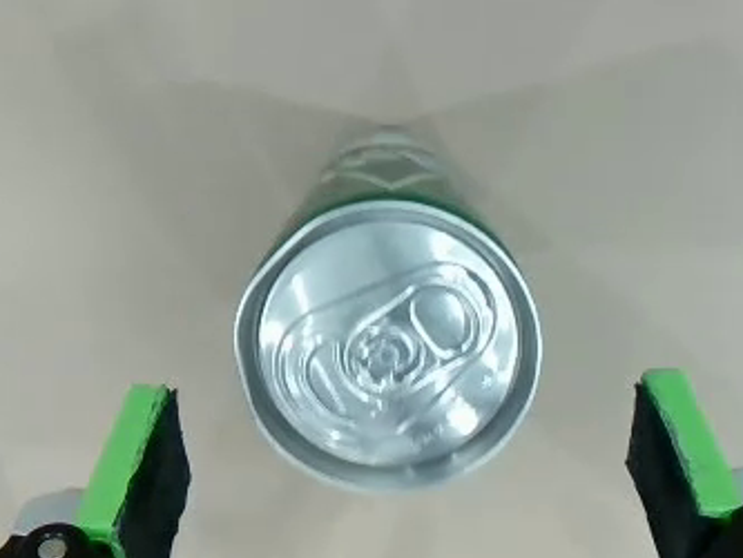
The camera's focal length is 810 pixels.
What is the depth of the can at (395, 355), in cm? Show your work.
True size ~ 5.4 cm
Edges: (295, 218), (475, 465)
Size in pixels = sqrt((475 - 295)**2 + (465 - 218)**2) = 306 px
Depth = focal length * true size / size in pixels = 810 * 5.4 / 306 = 14.3 cm
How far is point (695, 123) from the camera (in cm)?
25.8
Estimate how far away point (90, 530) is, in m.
0.095
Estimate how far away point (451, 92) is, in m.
0.258
